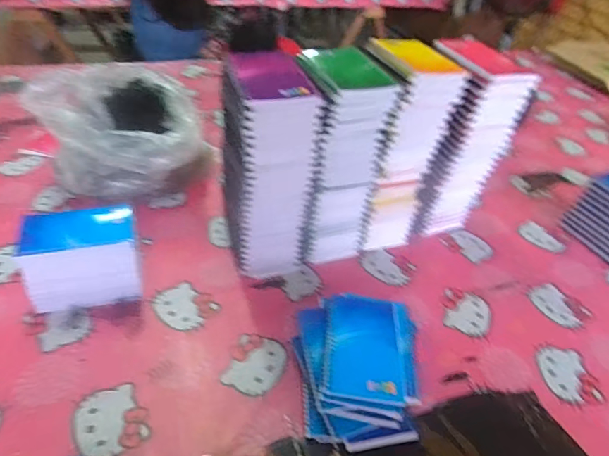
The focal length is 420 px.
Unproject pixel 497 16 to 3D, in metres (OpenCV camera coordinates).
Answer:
(0.961, -1.061, 2.175)

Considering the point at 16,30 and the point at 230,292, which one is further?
the point at 16,30

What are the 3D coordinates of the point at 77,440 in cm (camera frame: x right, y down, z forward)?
(-23.8, 22.3, 43.4)

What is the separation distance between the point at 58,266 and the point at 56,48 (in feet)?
7.178

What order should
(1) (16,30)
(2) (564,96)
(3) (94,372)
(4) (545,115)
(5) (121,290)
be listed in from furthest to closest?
(1) (16,30) > (2) (564,96) > (4) (545,115) > (5) (121,290) > (3) (94,372)

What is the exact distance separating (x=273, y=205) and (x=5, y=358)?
373mm

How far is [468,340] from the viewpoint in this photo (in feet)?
1.952

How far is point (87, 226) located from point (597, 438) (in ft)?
2.224

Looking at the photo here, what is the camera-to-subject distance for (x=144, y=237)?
26.35 inches

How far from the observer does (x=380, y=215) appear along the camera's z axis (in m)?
0.729

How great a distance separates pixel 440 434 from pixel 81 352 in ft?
1.420

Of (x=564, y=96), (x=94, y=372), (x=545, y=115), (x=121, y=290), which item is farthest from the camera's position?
(x=564, y=96)

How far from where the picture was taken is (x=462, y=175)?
681 mm

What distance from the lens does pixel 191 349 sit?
1.743ft

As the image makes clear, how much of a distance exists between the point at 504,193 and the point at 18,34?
237.2 cm

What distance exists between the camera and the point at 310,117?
48.0 cm

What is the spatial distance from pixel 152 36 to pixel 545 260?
1.901 m

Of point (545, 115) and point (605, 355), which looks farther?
point (545, 115)

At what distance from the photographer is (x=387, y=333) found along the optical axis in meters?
0.499

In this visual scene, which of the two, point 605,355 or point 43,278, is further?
point 605,355

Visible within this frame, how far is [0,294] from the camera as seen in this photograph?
563 millimetres

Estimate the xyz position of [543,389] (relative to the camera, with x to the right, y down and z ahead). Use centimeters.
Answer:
(30.4, 20.7, 55.8)

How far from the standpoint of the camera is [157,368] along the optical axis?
50.6 cm
